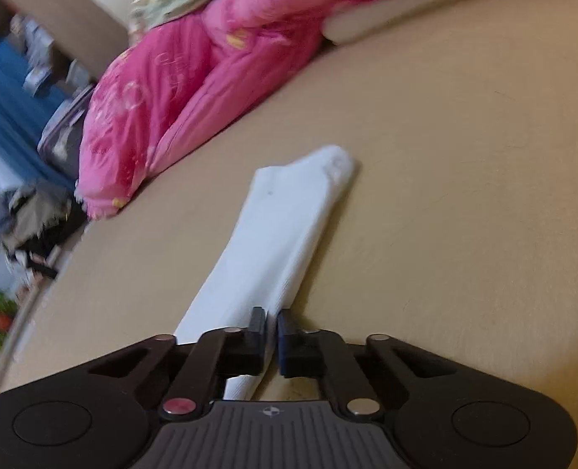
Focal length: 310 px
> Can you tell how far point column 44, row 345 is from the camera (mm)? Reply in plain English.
Point column 44, row 345 is at a depth of 593 millimetres.
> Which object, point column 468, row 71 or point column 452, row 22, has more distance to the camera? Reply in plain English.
Comparing how far point column 468, row 71 and point column 452, row 22 are from the camera, the farther is point column 452, row 22.
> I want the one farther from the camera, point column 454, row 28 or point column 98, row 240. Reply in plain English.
Of point column 454, row 28 and point column 98, row 240, the camera is farther from point column 98, row 240.
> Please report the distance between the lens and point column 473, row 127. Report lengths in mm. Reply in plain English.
Relative to the camera, point column 473, row 127 sits at a depth of 151 millimetres.
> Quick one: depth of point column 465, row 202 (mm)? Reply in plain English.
From the viewpoint of this photo, point column 465, row 202 is 128 millimetres away.
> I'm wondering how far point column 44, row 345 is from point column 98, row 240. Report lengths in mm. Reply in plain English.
A straight line from point column 98, row 240 to point column 44, row 345 would be 346 millimetres long.
